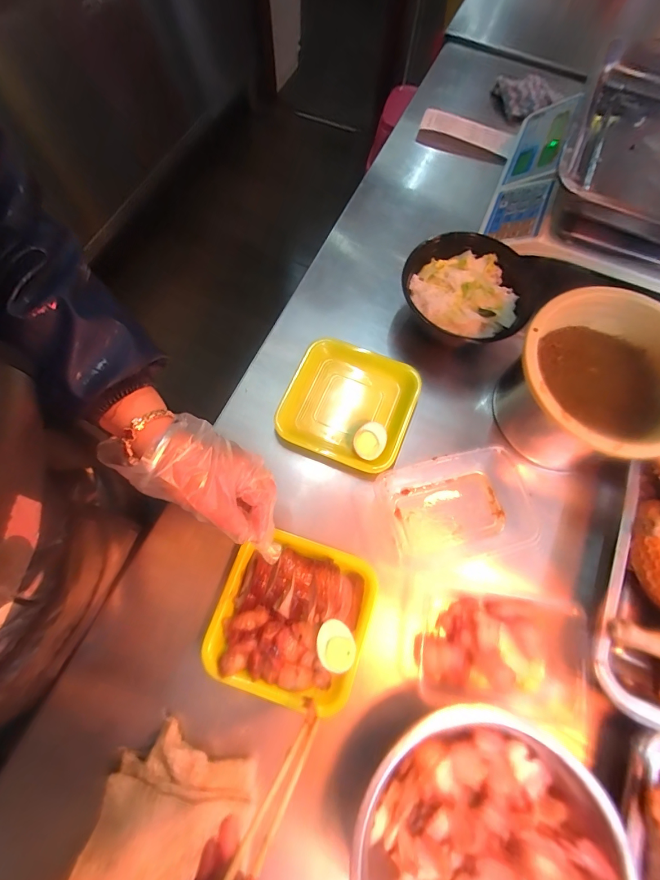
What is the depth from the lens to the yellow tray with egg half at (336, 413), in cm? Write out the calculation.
Edges: (290, 382), (408, 428)
True size across the view ≈ 16.2 cm
Size in the image = sqrt((408 - 290)^2 + (428 - 382)^2) = 127 px
Focal length ≈ 400 px
Depth = focal length * true size / size in the image = 400 * 16.2 / 127 = 51.0 cm
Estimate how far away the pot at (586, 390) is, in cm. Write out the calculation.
Edges: (569, 290), (568, 469)
True size across the view ≈ 20.4 cm
Size in the image = sqrt((569 - 568)^2 + (469 - 290)^2) = 179 px
Depth = focal length * true size / size in the image = 400 * 20.4 / 179 = 45.6 cm
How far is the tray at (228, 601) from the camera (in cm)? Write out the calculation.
Edges: (317, 542), (263, 700)
True size across the view ≈ 17.1 cm
Size in the image = sqrt((317 - 263)^2 + (700 - 542)^2) = 167 px
Depth = focal length * true size / size in the image = 400 * 17.1 / 167 = 41.0 cm
